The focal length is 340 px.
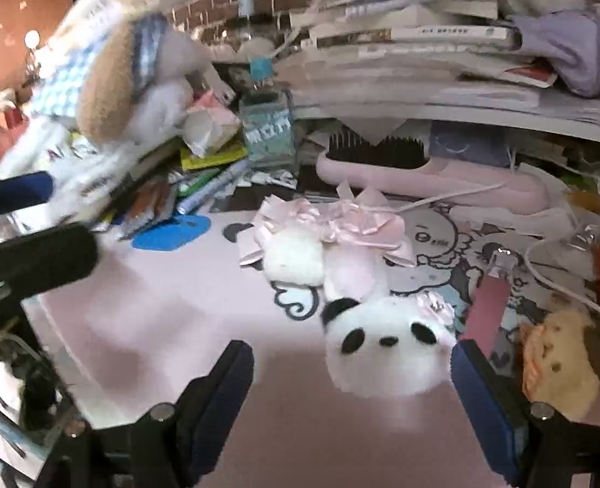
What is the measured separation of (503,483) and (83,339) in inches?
9.95

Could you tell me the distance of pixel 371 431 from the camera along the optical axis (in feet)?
0.410

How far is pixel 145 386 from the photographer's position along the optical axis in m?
0.157

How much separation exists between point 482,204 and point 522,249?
0.049 m

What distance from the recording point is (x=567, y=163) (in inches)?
9.90

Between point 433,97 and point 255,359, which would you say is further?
point 433,97

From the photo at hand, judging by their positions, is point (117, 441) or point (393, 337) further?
point (393, 337)

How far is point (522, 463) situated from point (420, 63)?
31.2 centimetres

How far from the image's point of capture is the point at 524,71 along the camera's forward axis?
0.217 m

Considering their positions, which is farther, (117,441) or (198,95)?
(198,95)

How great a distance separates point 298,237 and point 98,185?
19.3cm

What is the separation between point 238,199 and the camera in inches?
11.48

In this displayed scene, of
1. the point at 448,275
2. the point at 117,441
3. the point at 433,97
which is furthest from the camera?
the point at 433,97

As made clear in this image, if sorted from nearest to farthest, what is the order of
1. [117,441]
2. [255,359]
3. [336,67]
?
[117,441], [255,359], [336,67]

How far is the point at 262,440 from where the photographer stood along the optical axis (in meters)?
0.129

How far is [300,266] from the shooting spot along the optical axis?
7.30 inches

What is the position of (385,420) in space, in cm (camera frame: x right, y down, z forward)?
(3.5, 7.7, 12.7)

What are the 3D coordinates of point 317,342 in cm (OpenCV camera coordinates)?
(0.8, 5.1, 16.8)

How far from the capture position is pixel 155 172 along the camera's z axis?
1.092ft

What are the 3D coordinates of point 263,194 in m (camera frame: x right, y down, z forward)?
(-0.032, -0.043, 0.292)

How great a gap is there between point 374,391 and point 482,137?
252mm

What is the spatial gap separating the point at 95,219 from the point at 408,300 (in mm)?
296

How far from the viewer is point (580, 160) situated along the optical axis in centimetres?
23.1
